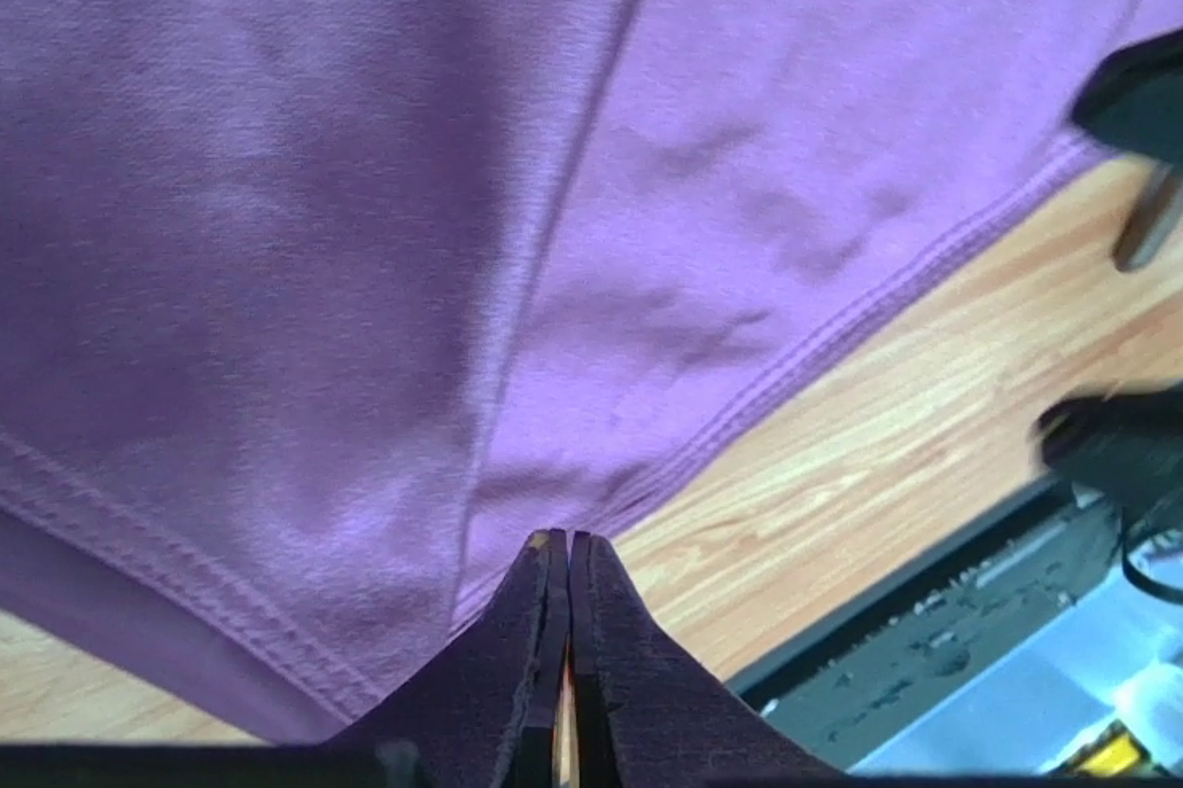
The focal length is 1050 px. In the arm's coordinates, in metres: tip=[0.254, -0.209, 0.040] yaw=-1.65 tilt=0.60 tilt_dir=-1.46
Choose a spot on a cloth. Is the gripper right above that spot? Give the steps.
Cloth: at (256, 201)
Spot straight below the gripper: (462, 432)
Gap right in the picture ≈ -0.023 m
Gap up in the picture ≈ 0.050 m
Picture right, in the arm's axes = (cos(yaw), sin(yaw)) = (cos(-1.65), sin(-1.65)) = (-0.079, -0.997)
Picture up, in the arm's axes = (-sin(yaw), cos(yaw)) = (0.997, -0.079)
Move = gap right · picture right + gap up · picture up = -0.023 · (-0.079, -0.997) + 0.050 · (0.997, -0.079) = (0.052, 0.019) m
Target = tip + move = (0.254, -0.209) + (0.052, 0.019) = (0.306, -0.190) m
Length of the move = √(0.052² + 0.019²) = 0.055 m
Lined up (within 0.02 m)? 0.055 ≥ 0.02, so no
